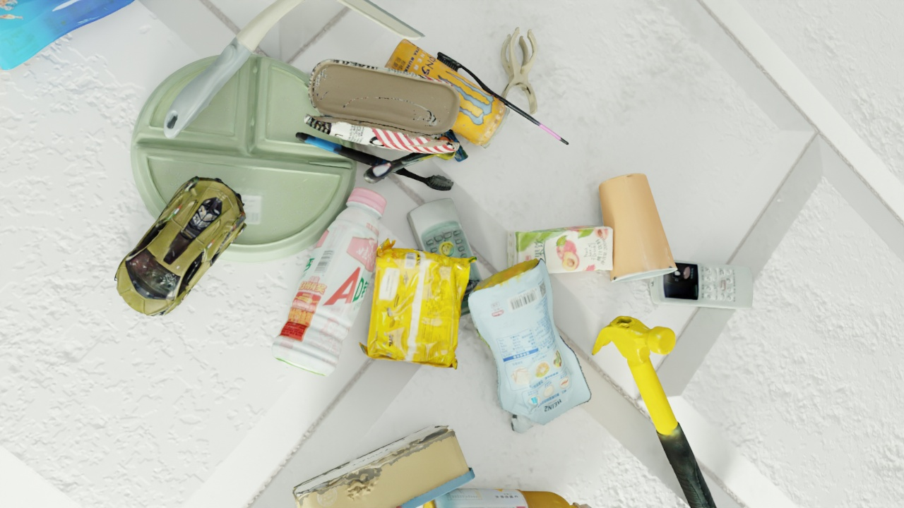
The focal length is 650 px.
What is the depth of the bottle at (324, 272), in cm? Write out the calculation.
Endpoints: (374, 191), (299, 367)
True span ≈ 20.0 cm
Span in pixels = √((374 − 299)² + (367 − 191)²) = 191 px
Depth = focal length × true span / span in pixels = 650 × 20.0 / 191 = 68.1 cm
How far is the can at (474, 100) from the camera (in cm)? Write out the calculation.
Endpoints: (391, 54), (497, 131)
True span ≈ 14.9 cm
Span in pixels = √((497 − 391)² + (131 − 54)²) = 131 px
Depth = focal length × true span / span in pixels = 650 × 14.9 / 131 = 73.9 cm
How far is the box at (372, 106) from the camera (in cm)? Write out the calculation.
Endpoints: (308, 93), (455, 121)
True span ≈ 15.6 cm
Span in pixels = √((455 − 308)² + (121 − 93)²) = 150 px
Depth = focal length × true span / span in pixels = 650 × 15.6 / 150 = 67.6 cm
